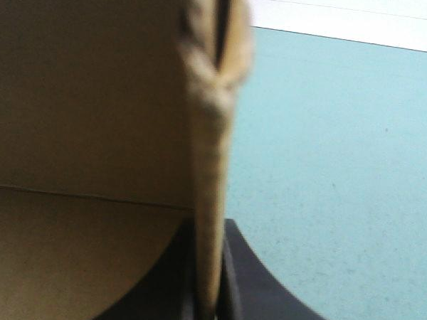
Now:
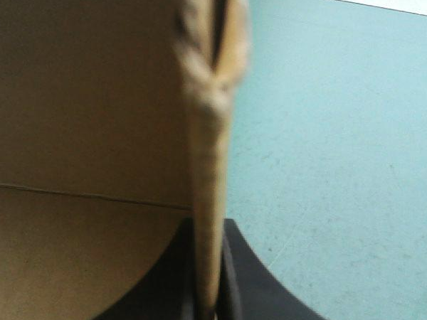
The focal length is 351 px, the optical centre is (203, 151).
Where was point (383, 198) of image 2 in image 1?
[327, 216]
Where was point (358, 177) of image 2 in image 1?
[304, 197]
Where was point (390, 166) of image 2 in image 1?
[333, 185]
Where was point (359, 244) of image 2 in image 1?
[307, 262]
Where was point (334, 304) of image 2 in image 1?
out of view
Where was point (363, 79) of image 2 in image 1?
[306, 104]
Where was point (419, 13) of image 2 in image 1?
[355, 40]
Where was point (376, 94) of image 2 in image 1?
[318, 118]
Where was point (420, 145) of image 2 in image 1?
[359, 164]
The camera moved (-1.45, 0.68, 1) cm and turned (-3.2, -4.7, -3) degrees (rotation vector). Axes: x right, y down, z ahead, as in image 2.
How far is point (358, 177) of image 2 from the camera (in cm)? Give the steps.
In image 1: (304, 197)
Lens distortion: small
Corrected for the turn = (304, 197) rotated by (3.2, 4.7, 3) degrees = (333, 184)
Parallax in x = 333 - 358 = -25 px
Pixels from centre = 333 - 203 = 130 px
Depth = (focal length * move right - pixels from centre * move ahead) / parallax = (351 * (-1.45) - 130 * 1) / (-25) = (-508.95 - 130) / (-25) = -638.95 / (-25) = 25.6 cm
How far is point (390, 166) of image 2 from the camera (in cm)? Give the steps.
In image 1: (333, 185)
Lens distortion: small
Corrected for the turn = (333, 185) rotated by (3.2, 4.7, 3) degrees = (365, 174)
Parallax in x = 365 - 390 = -25 px
Pixels from centre = 365 - 203 = 162 px
Depth = (focal length * move right - pixels from centre * move ahead) / parallax = (351 * (-1.45) - 162 * 1) / (-25) = (-508.95 - 162) / (-25) = -670.95 / (-25) = 26.8 cm
